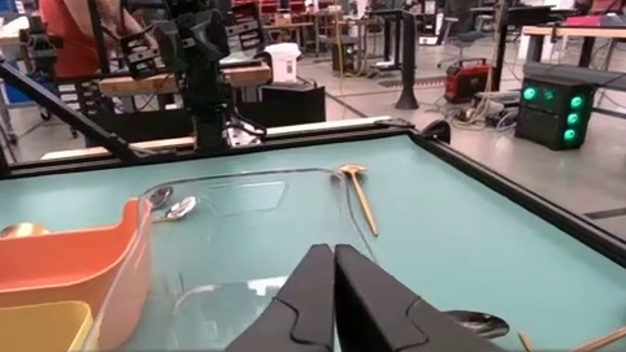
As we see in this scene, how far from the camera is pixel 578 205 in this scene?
245.9cm

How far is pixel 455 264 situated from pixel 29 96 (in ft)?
2.15

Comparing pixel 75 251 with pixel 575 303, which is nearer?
pixel 575 303

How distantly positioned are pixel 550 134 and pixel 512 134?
40.1cm

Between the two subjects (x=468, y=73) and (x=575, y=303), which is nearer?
(x=575, y=303)

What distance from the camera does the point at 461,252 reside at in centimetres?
43.3

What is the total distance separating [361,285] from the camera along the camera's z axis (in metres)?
0.08

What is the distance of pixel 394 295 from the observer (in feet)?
0.25

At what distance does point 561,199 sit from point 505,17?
81.21 inches

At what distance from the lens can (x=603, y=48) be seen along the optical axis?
3.69 metres

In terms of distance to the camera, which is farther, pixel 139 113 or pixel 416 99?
pixel 416 99

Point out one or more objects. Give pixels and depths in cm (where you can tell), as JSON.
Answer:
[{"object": "copper spoon", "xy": [364, 201], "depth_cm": 54.8}, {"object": "black spoon", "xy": [475, 324]}]

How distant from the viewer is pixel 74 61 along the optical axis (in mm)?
1924

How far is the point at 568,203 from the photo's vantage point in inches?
98.36

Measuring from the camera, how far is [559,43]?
145.03 inches

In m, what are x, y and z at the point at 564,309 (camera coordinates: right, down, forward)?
(0.203, 0.109, 0.349)

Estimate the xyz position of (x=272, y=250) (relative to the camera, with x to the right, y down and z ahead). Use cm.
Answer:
(-4.4, 7.9, 44.7)

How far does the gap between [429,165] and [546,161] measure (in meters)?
2.88
